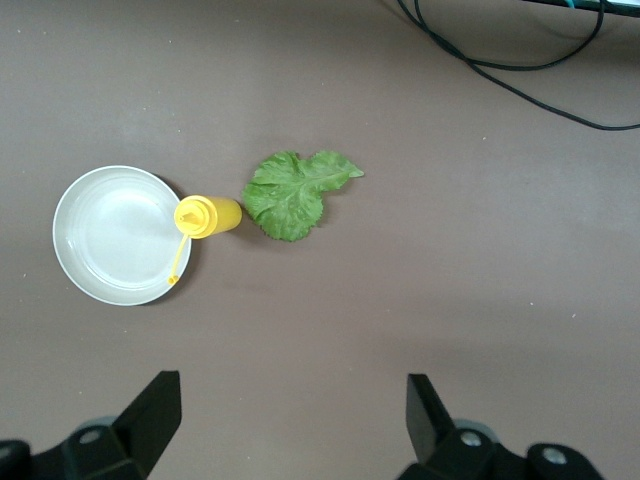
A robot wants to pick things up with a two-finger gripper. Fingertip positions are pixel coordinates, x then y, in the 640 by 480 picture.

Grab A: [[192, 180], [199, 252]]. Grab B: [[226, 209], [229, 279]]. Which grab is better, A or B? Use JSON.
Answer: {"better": "A", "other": "slips"}

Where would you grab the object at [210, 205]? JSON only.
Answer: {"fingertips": [[198, 186], [205, 245]]}

